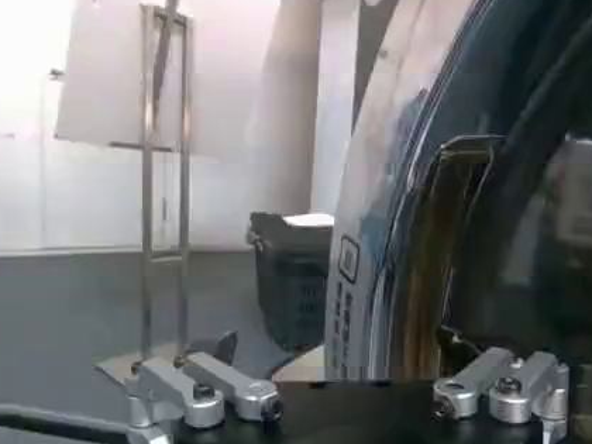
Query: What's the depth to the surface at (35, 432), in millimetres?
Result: 716
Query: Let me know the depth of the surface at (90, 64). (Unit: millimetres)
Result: 1273
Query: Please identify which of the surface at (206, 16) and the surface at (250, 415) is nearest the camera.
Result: surface at (250, 415)
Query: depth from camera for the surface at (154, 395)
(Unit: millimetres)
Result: 145
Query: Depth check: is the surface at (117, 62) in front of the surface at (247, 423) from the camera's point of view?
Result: Nope.
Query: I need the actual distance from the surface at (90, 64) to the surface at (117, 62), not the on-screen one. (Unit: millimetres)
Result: 70
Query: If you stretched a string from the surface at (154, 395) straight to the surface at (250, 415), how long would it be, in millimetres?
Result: 34
